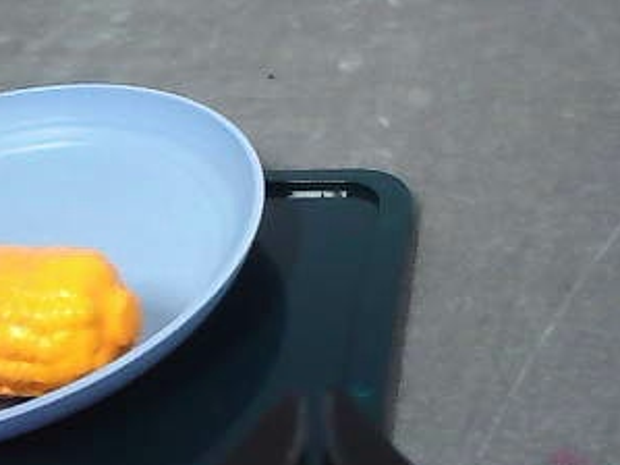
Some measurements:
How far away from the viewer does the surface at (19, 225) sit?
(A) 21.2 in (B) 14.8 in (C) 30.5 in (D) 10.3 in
(B) 14.8 in
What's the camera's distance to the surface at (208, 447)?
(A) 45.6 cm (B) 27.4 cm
(B) 27.4 cm
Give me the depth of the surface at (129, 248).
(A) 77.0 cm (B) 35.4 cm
(B) 35.4 cm
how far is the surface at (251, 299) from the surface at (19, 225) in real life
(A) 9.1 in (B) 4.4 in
(B) 4.4 in
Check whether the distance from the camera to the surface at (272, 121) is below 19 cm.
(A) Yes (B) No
(B) No
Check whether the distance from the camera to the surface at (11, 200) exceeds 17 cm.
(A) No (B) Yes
(B) Yes
